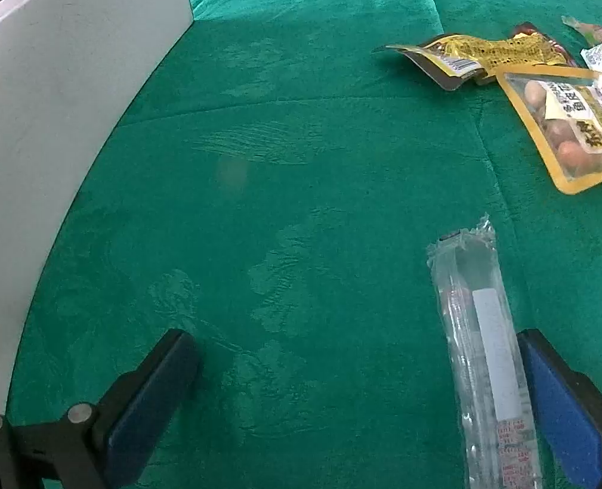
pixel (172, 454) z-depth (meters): 0.100
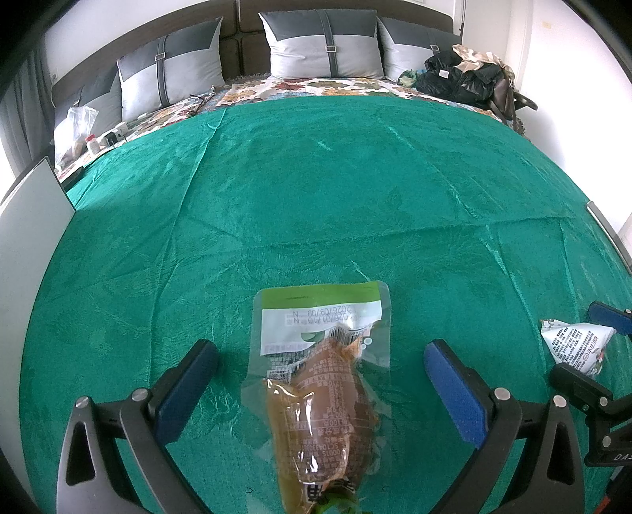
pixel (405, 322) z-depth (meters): 0.116
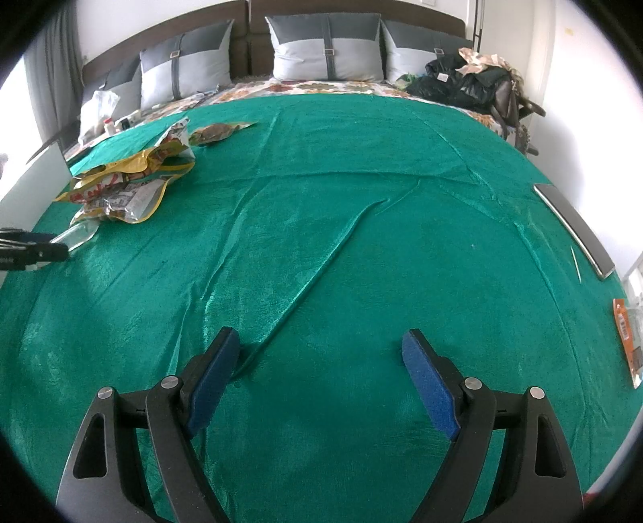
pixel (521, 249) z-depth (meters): 0.157
